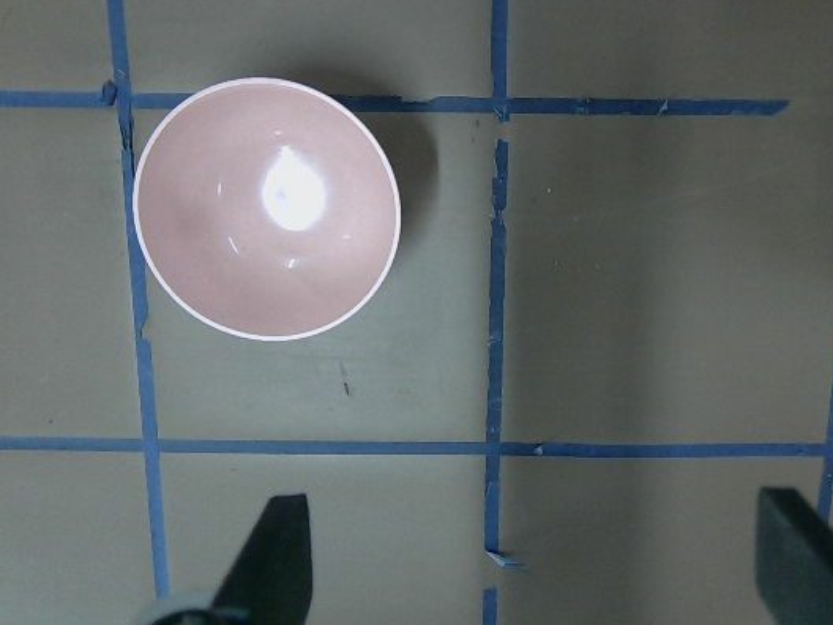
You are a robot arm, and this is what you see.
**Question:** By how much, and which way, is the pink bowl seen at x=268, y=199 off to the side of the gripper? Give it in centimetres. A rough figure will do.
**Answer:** Left 14 centimetres.

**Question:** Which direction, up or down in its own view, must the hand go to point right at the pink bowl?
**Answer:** Up.

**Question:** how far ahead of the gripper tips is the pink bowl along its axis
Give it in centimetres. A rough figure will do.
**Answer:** ~32 centimetres.

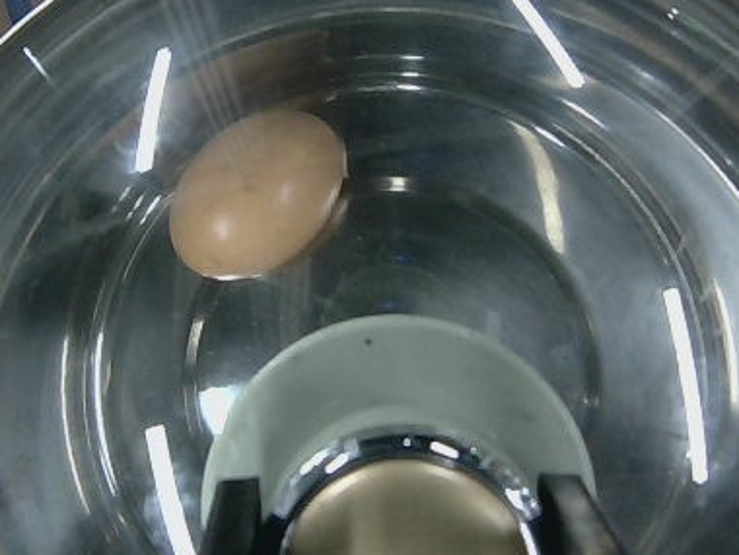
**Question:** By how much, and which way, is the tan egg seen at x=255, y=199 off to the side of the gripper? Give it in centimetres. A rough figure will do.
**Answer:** Left 3 centimetres.

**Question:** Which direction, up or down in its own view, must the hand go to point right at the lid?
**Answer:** Up.

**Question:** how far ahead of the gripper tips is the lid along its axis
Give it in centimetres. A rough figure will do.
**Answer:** ~9 centimetres.

